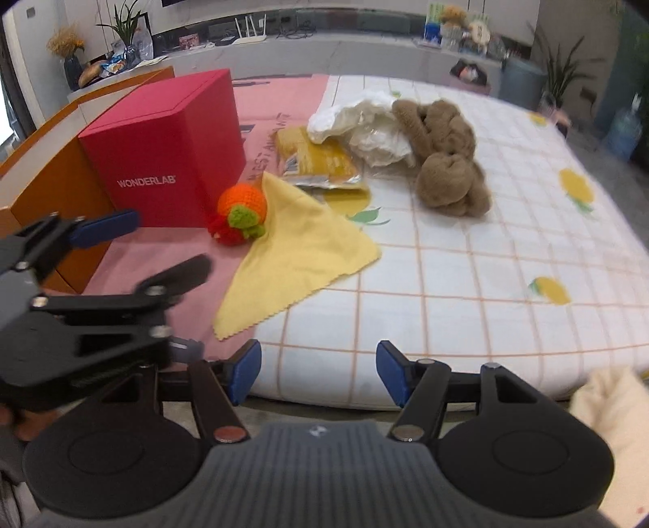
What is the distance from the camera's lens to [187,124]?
19.1 cm

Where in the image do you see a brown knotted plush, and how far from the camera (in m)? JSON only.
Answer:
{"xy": [446, 163], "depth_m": 0.241}

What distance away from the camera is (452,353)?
0.189 m

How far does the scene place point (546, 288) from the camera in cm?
21.8

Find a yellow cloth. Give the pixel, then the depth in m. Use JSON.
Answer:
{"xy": [300, 248], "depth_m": 0.235}

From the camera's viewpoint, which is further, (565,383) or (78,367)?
(565,383)

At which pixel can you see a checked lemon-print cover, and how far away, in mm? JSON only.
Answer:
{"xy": [487, 284], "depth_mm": 222}

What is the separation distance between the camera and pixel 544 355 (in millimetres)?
181

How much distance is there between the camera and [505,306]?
0.686 feet

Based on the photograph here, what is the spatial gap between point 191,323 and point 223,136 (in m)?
0.173

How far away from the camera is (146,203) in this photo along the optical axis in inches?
9.70

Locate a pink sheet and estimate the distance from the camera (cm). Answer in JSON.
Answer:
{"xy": [162, 252], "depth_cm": 25.4}

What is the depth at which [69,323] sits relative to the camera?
97mm

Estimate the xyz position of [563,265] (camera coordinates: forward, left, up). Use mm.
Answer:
(232, -244, 8)

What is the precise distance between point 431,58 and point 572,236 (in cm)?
152.3

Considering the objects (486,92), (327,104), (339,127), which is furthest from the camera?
(486,92)

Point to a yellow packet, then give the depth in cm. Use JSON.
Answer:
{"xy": [316, 159], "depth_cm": 28.4}

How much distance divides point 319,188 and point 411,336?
173mm

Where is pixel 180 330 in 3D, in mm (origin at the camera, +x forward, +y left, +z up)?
(207, 103, -43)

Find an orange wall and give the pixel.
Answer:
[53,191]

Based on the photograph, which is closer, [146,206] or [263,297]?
[263,297]

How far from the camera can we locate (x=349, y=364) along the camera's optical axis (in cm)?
18.8

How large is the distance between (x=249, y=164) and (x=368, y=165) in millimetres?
135
